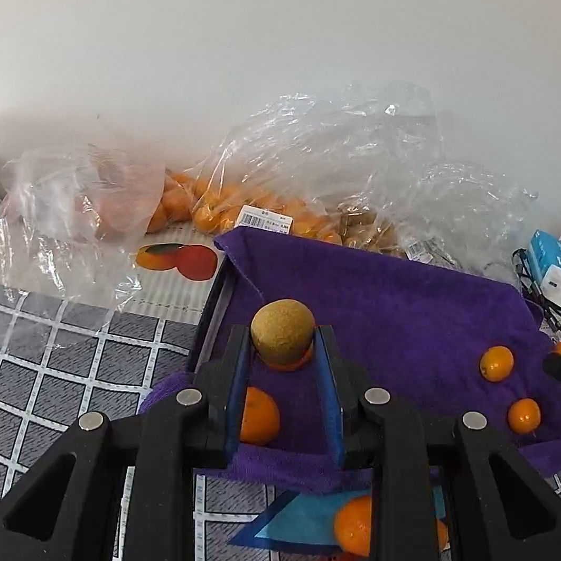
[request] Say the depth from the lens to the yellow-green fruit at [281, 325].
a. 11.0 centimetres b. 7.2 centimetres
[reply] a
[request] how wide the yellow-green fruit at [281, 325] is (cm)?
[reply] 2.2 centimetres
